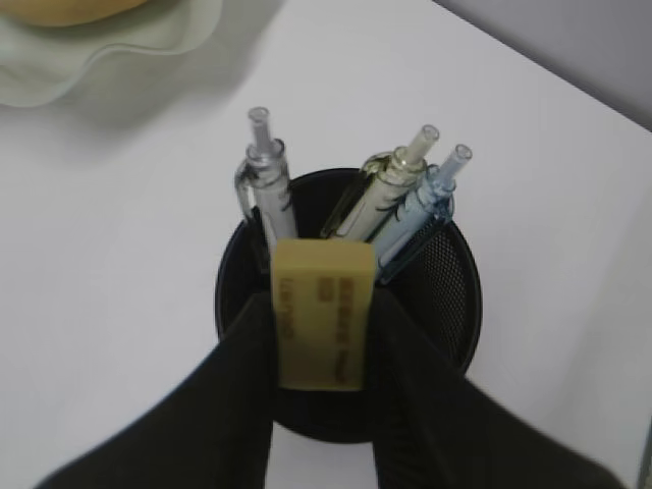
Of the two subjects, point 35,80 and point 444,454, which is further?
point 35,80

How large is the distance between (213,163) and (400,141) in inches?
3.96

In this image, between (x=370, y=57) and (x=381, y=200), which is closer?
(x=381, y=200)

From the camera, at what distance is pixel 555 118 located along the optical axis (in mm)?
284

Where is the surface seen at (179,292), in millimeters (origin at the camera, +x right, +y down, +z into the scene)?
(-71, 32, 240)

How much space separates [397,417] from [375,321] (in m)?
0.024

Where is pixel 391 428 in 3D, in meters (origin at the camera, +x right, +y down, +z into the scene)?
(0.011, 0.035, 0.087)

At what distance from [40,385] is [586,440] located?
256 millimetres

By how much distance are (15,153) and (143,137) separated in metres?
0.061

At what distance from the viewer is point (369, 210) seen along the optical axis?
151mm

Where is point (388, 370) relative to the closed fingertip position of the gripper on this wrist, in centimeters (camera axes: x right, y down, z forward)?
(1.2, 0.0, -3.2)

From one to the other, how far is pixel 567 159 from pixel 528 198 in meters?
0.034

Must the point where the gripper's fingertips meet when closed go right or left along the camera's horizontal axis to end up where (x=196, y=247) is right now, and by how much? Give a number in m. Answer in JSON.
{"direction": "left", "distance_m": 0.064}

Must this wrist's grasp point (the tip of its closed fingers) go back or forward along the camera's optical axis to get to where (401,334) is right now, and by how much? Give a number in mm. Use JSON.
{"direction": "back", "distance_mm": 26}

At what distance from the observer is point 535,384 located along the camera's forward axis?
246 millimetres

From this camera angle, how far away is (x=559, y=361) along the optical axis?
0.819 feet

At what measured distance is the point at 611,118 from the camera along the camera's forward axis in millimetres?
287

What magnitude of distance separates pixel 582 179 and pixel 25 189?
28.8 cm

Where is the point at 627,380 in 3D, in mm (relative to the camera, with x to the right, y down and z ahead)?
(148, 77, 250)

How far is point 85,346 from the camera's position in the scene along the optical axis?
0.232 metres

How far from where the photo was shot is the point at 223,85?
0.269 metres

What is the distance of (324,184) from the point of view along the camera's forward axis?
0.544 ft

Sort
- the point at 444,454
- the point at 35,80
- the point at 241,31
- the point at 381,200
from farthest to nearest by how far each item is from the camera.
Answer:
the point at 241,31
the point at 35,80
the point at 381,200
the point at 444,454

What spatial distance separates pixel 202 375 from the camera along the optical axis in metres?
0.083

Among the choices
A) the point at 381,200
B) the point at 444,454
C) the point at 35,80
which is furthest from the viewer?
the point at 35,80

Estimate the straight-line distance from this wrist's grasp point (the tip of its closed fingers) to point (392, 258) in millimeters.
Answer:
48

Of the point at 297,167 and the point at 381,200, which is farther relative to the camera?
the point at 297,167
